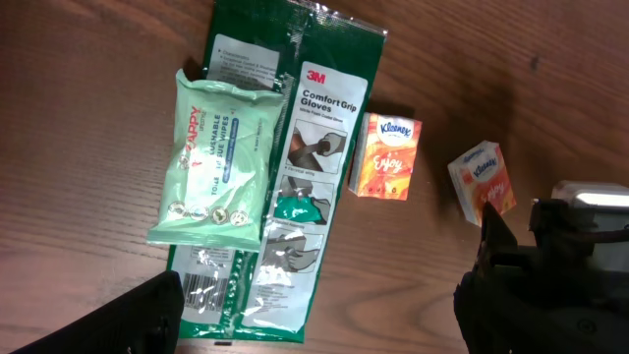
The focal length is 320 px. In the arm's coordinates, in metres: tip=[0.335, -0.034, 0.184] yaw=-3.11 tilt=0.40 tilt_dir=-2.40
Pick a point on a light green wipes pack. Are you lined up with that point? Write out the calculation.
Light green wipes pack: pixel (226, 116)
Where the gripper would land: (253, 181)
Gap right in the image ≈ -0.017 m
Gap up in the image ≈ 0.049 m
Image right, in the arm's axes = (cos(yaw), sin(yaw)) = (cos(-3.11), sin(-3.11)) = (-1.000, -0.032)
Image up, in the arm's axes = (-sin(yaw), cos(yaw)) = (0.032, -1.000)
Move = gap right × image right + gap up × image up = -0.017 × (-1.000, -0.032) + 0.049 × (0.032, -1.000) = (0.019, -0.048) m
New position = tip + move = (0.335, -0.034) + (0.019, -0.048) = (0.354, -0.082) m
Distance to move = √(0.019² + (-0.048)²) = 0.052 m
Lined up (within 0.02 m)? 0.052 ≥ 0.02, so no
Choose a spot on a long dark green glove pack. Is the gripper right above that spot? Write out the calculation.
Long dark green glove pack: pixel (289, 48)
Where the gripper would land: (253, 181)
Gap right in the image ≈ 0.032 m
Gap up in the image ≈ 0.101 m
Image right, in the arm's axes = (cos(yaw), sin(yaw)) = (cos(-3.11), sin(-3.11)) = (-1.000, -0.032)
Image up, in the arm's axes = (-sin(yaw), cos(yaw)) = (0.032, -1.000)
Move = gap right × image right + gap up × image up = 0.032 × (-1.000, -0.032) + 0.101 × (0.032, -1.000) = (-0.029, -0.102) m
New position = tip + move = (0.335, -0.034) + (-0.029, -0.102) = (0.306, -0.136) m
Distance to move = √((-0.029)² + (-0.102)²) = 0.106 m
Lined up (within 0.02 m)? 0.106 ≥ 0.02, so no
